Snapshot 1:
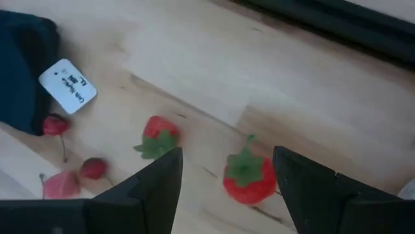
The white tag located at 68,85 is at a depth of eight inches.
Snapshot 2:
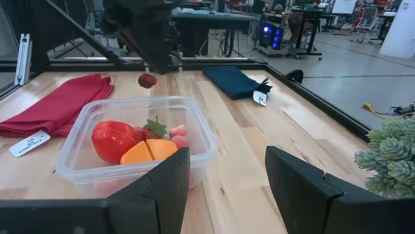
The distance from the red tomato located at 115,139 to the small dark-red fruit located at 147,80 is four inches.
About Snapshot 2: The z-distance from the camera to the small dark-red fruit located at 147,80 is eleven inches.
